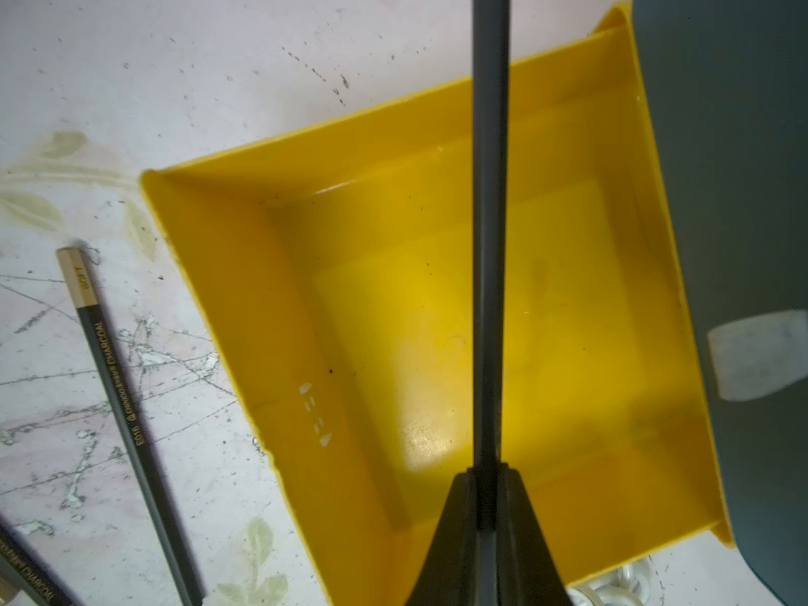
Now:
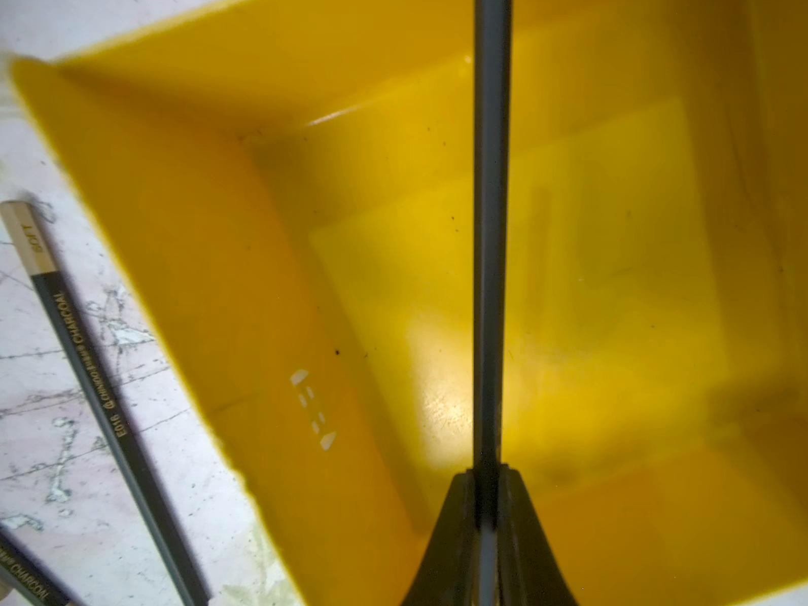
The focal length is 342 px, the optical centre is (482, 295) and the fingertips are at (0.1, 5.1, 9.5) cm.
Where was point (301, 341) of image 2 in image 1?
[306, 360]
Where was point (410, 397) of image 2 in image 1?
[391, 408]
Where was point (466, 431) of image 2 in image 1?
[438, 437]
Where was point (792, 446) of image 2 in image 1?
[691, 442]
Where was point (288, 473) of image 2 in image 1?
[300, 460]
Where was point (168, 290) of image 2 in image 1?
[225, 321]
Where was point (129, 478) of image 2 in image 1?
[143, 482]
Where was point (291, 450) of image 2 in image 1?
[302, 443]
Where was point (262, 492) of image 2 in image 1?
[285, 472]
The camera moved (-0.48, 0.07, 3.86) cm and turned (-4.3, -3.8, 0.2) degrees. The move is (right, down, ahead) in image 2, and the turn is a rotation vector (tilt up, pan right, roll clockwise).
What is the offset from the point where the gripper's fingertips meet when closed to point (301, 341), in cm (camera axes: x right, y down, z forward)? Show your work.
In image 1: (306, 360)
Lens distortion: small
Without the rotation = (306, 360) rotated by (4.3, 3.8, -0.2) degrees = (336, 333)
Parallax in x = 336 - 301 = 35 px
Pixels from centre = 336 - 482 = -146 px
Depth = (focal length · move right - pixels from centre · move ahead) / parallax = (342 · (-0.48) - (-146) · 3.86) / 35 = (-164.16 - (-563.56)) / 35 = 399.4 / 35 = 11.4 cm
Right of the camera = (x - centre x) · depth / focal length = (301 - 482) · 11.4 / 342 = -6.0 cm
Down from the camera = (y - centre y) · depth / focal length = (341 - 295) · 11.4 / 342 = 1.5 cm
Offset = (right, down, depth) - fingertips = (-6.0, 1.5, 11.4) - (0.1, 5.1, 9.5) = (-6.1, -3.6, 1.9) cm
Between the fingers? no
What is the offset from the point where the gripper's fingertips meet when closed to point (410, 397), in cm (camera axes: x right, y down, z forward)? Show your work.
In image 1: (391, 408)
Lens distortion: small, but non-square pixels can throw off triangulation
Estimated depth ≈ 14.8 cm
Right of the camera ≈ -3.1 cm
Down from the camera ≈ 4.1 cm
Offset = (right, down, depth) - fingertips = (-3.1, 4.1, 14.8) - (0.1, 5.1, 9.5) = (-3.2, -1.0, 5.3) cm
Between the fingers? no
